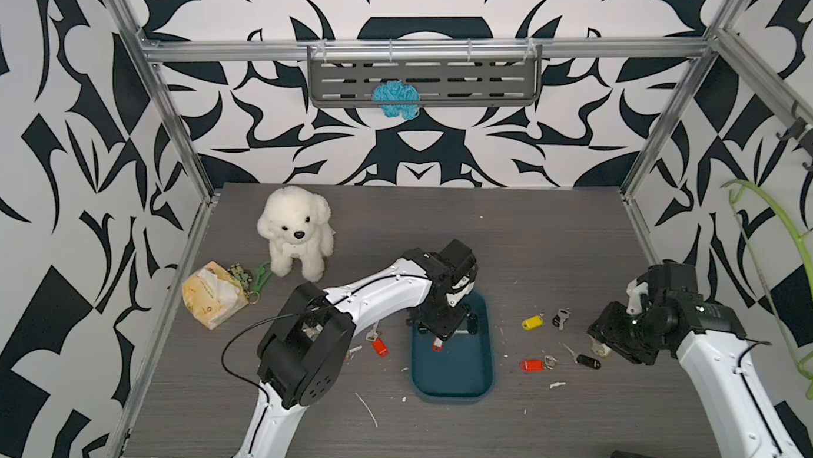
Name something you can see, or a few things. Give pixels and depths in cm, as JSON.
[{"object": "yellow paper bag", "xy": [213, 293], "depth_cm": 95.9}, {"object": "green hoop", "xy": [772, 198], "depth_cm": 75.9}, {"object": "blue scrunchie", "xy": [396, 98], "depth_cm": 92.3}, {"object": "green keychain bundle", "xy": [251, 282], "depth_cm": 103.3}, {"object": "white plush dog", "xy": [295, 222], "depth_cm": 92.1}]
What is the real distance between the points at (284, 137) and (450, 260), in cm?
60.9
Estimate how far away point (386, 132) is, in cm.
112.1
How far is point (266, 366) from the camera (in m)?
0.554
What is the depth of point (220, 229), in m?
1.195
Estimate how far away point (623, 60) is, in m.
0.988
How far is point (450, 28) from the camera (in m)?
0.934
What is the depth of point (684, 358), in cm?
55.2
